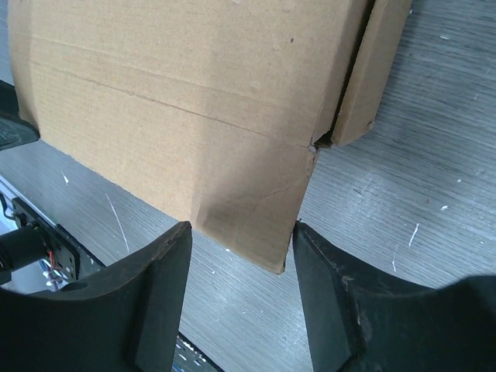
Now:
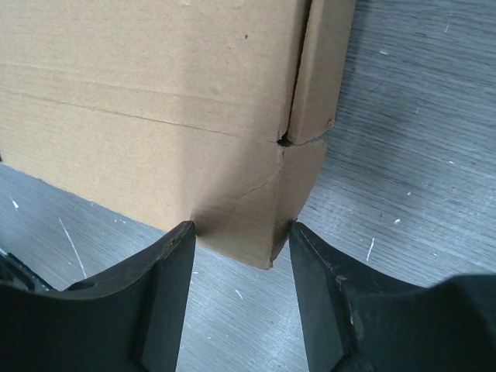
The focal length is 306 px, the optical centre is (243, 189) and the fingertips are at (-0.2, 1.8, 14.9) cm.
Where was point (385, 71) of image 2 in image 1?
[444, 56]
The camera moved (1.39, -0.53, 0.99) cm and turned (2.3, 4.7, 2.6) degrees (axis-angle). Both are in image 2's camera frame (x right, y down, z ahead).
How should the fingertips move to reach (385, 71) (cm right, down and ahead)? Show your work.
Match in image 1: (444, 56)
Lens distortion: small
Corrected for the turn = (444, 56) rotated by (-2.3, -4.7, -2.6) degrees = (402, 68)
Disparity in x = 402 − 385 = 17 px
Pixels from centre = 402 − 243 = 159 px
Depth = (focal length × move right − pixels from centre × move ahead) ÷ disparity = (306 × 1.39 − 159 × 0.99) ÷ 17 = (425.34 − 157.41) ÷ 17 = 267.93 ÷ 17 = 15.8 cm
Right of the camera = (x − centre x) × depth ÷ focal length = (385 − 243) × 15.8 ÷ 306 = 7.3 cm
Down from the camera = (y − centre y) × depth ÷ focal length = (71 − 189) × 15.8 ÷ 306 = -6.1 cm
Offset = (right, down, depth) − fingertips = (7.3, -6.1, 15.8) − (-0.2, 1.8, 14.9) = (7.5, -7.9, 0.9) cm
Between the fingers? no
